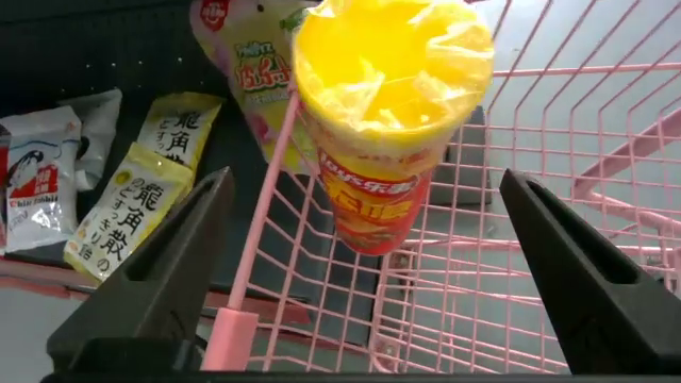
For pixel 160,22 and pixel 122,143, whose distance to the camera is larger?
pixel 122,143
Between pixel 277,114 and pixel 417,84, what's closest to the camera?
pixel 417,84
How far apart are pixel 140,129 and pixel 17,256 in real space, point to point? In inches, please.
10.4
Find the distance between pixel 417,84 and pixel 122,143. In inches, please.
23.4
